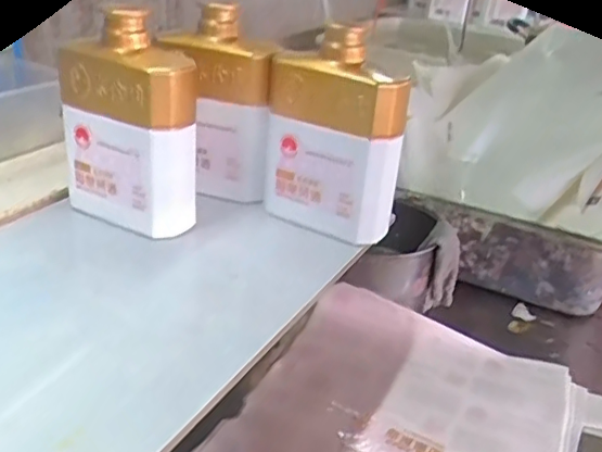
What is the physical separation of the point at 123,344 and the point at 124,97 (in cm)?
22.5

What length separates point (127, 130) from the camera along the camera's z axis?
1.586ft

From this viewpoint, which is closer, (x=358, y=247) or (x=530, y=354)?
(x=358, y=247)

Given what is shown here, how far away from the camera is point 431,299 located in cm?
64.2

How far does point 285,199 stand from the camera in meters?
0.550

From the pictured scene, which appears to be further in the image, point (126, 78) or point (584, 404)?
point (584, 404)

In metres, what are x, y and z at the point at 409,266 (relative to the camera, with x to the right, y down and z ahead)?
(0.104, 0.039, 0.619)

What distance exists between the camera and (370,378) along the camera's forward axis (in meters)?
0.574

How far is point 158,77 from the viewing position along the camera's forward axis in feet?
1.504

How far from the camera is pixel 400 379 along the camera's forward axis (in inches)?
22.22

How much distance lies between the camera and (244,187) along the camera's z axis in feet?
1.875

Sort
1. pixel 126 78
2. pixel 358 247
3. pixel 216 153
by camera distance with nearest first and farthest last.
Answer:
pixel 126 78 → pixel 358 247 → pixel 216 153

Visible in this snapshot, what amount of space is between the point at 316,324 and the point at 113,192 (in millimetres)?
221

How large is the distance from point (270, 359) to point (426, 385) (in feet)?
0.465

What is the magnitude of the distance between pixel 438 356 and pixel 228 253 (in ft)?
0.710

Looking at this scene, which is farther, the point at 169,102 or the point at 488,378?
the point at 488,378

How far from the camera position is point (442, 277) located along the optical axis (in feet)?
2.083

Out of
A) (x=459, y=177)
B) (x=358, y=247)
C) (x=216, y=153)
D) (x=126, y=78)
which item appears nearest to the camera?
(x=126, y=78)

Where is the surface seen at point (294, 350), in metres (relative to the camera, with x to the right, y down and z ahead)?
(-0.006, 0.114, 0.595)

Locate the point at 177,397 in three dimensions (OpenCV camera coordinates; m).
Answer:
(-0.111, 0.153, 0.579)

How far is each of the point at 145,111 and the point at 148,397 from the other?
0.862 ft

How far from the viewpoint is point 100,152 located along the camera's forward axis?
504 millimetres

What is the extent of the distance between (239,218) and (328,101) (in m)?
0.123
